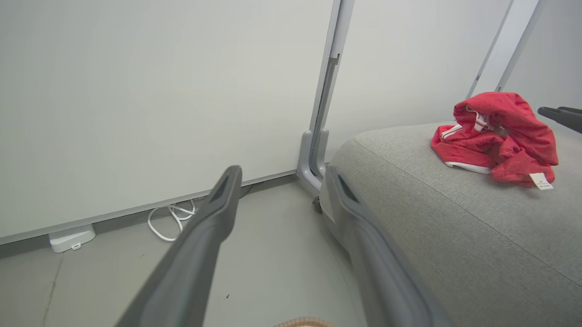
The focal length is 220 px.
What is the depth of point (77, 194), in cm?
50.2
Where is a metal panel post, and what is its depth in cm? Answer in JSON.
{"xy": [318, 158], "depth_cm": 87.9}
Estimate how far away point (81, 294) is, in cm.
45.6
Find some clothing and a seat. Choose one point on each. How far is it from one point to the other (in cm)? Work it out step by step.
Clothing: pixel (495, 136), depth ~ 37.3 cm
Seat: pixel (454, 218), depth ~ 34.2 cm
Difference in the image plane ~ 16.5 cm
Depth difference = 37.3 - 34.2 = 3.1 cm
Total distance = sqrt(difference in the image plane**2 + depth difference**2) = sqrt(16.5**2 + 3.1**2) = 16.8 cm
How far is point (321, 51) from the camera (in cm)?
66.4
